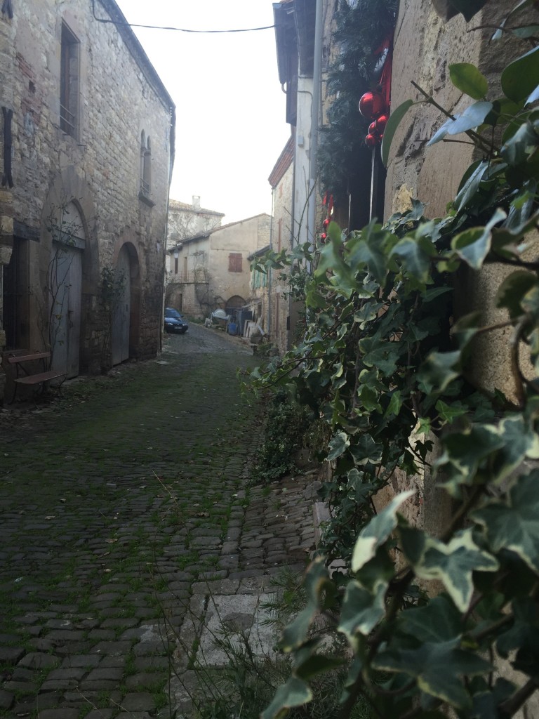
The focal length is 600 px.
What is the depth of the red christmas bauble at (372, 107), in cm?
388.5
